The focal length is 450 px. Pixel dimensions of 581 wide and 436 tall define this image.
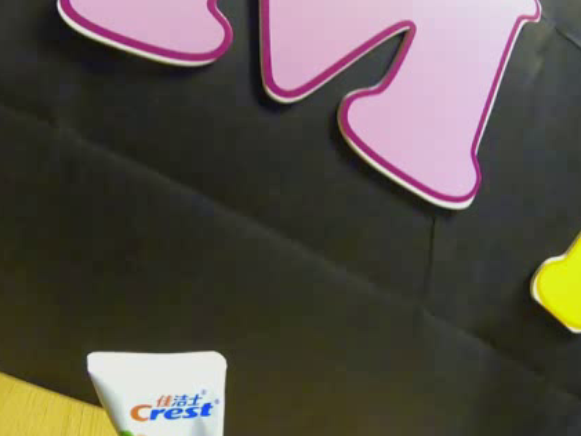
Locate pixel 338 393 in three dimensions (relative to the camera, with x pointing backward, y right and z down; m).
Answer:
(-0.390, 0.053, 0.186)

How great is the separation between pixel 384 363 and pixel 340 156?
0.724 ft

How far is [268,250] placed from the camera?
326 millimetres

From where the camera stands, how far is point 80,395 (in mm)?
339

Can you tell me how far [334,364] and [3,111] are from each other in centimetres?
35.6

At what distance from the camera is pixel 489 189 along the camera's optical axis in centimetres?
37.0

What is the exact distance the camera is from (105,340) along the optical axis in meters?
0.322

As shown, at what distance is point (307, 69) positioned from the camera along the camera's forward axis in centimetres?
29.5

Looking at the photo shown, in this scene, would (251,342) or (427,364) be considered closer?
(251,342)

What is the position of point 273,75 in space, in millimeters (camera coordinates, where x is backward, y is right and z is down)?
(-289, -7, -111)

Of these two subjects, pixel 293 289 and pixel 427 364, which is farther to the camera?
pixel 427 364

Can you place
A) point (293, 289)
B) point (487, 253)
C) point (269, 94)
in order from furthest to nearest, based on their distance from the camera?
point (487, 253) > point (293, 289) > point (269, 94)

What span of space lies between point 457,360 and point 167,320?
0.298 meters

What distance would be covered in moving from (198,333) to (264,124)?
190 mm

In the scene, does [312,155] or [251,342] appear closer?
[312,155]

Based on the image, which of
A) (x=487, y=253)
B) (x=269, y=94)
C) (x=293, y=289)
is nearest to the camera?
(x=269, y=94)

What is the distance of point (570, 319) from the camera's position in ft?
1.453

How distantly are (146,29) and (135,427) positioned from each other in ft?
0.859

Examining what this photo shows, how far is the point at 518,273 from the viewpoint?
40.8 centimetres

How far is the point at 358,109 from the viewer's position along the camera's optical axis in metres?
0.314

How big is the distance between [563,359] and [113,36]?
62.0cm

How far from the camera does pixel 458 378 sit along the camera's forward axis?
0.427 m

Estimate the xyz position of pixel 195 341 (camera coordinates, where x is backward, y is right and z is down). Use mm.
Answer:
(-339, -76, 114)
